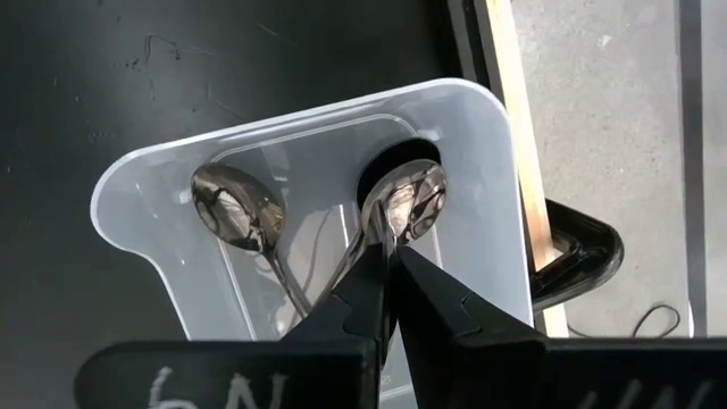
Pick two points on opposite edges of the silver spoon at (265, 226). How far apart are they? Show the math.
Actual size ≈ 2.9 cm
Edge pixels: (245, 249), (282, 209)
Size in pixels = √((282 − 245)² + (249 − 209)²) = 54 px
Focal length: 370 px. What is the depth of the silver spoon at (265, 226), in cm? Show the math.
Depth = focal length × actual size / size in pixels = 370 × 2.9 / 54 = 19.9 cm
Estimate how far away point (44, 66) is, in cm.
18.2
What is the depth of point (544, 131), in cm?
108.1
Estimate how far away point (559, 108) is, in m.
1.07
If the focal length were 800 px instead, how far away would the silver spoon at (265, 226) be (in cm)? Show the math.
Depth = focal length × actual size / size in pixels = 800 × 2.9 / 54 = 43.0 cm
